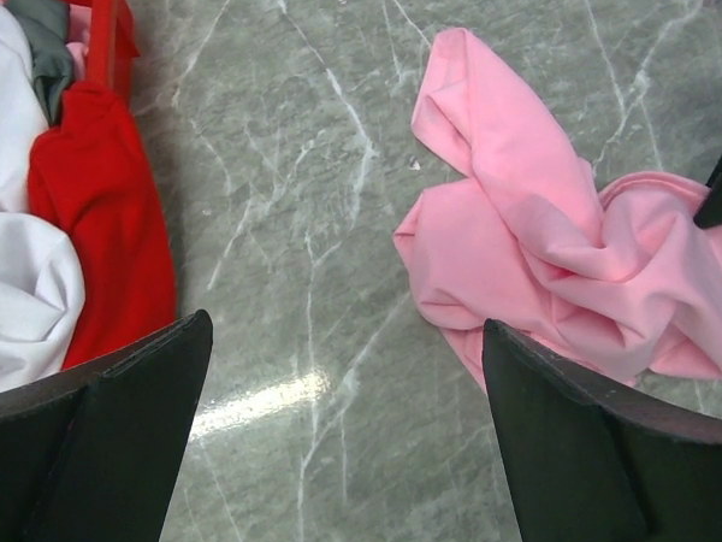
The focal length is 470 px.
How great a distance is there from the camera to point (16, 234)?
270 mm

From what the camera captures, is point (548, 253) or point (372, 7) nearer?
point (548, 253)

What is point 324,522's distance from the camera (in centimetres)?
31.3

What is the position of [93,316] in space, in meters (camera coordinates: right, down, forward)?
(-0.158, 0.027, 0.277)

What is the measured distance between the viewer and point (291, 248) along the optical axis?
0.38m

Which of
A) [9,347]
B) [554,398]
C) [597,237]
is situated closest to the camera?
[554,398]

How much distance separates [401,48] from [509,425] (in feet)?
1.33

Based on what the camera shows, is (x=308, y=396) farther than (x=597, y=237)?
Yes

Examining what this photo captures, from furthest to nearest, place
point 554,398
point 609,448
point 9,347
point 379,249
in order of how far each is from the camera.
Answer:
1. point 379,249
2. point 9,347
3. point 554,398
4. point 609,448

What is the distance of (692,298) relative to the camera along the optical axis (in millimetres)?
234

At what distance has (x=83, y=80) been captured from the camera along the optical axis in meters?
0.33

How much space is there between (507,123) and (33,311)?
1.142 ft

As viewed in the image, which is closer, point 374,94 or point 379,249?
point 379,249

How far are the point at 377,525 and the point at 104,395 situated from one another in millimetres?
273

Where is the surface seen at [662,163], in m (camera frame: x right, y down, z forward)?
(0.260, -0.093, 0.400)

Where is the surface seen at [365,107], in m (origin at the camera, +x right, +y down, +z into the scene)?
(0.004, -0.145, 0.419)

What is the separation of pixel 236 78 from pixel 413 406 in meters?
0.33

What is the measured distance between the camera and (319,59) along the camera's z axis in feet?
1.43

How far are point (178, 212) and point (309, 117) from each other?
0.457 feet

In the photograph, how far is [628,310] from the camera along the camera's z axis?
0.23 meters

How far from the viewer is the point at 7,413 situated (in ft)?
0.23

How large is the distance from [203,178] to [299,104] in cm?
10.8

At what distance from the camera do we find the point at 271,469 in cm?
32.4
